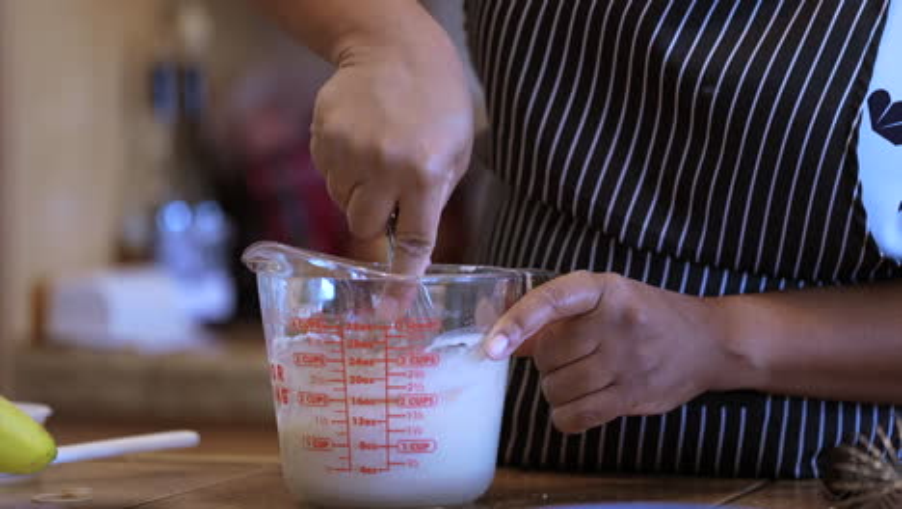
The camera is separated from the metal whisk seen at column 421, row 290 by 1.28 m.
